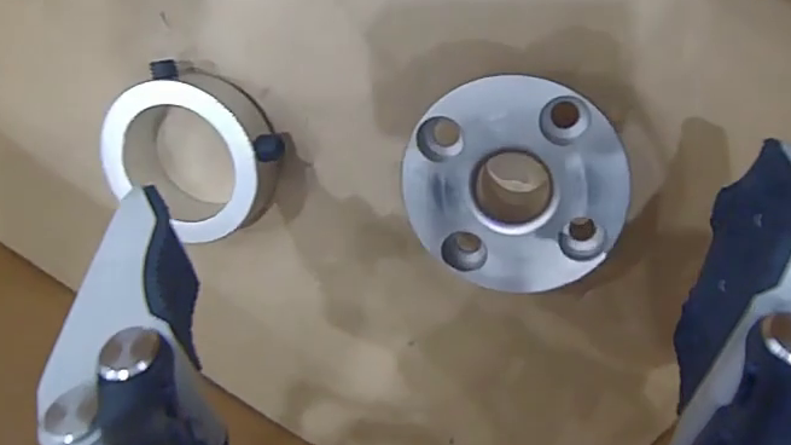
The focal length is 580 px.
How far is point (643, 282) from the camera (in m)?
0.167
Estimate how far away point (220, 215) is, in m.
0.166
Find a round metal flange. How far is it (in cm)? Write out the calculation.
Pixel: (517, 181)
Opposite edges: (402, 183), (630, 183)
Apparent span = 630 - 402 = 228 px
Physical span ≈ 5.6 cm
Depth = focal length · physical span / apparent span = 580 · 5.6 / 228 = 14.2 cm
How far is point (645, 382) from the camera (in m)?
0.177
